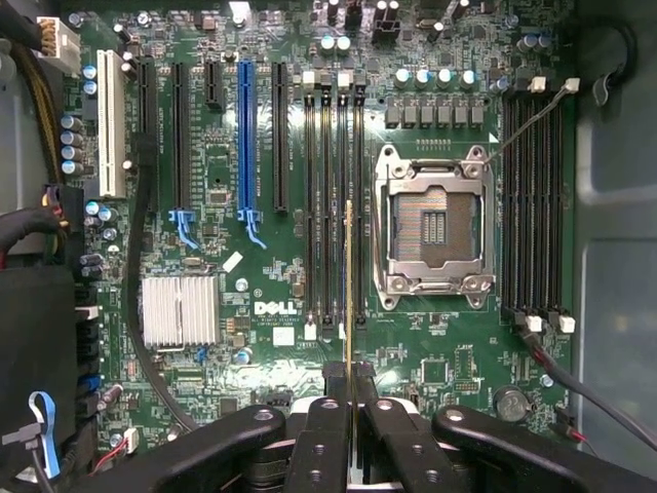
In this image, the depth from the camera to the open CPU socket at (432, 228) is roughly 25.5 cm.
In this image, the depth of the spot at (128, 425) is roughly 26.0 cm.
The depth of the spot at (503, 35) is 25.4 cm.
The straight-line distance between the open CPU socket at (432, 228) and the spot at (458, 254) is 2.3 cm.
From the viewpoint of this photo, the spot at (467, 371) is 26.1 cm away.
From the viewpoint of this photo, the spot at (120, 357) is 25.8 cm away.
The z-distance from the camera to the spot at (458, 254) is 25.5 cm.
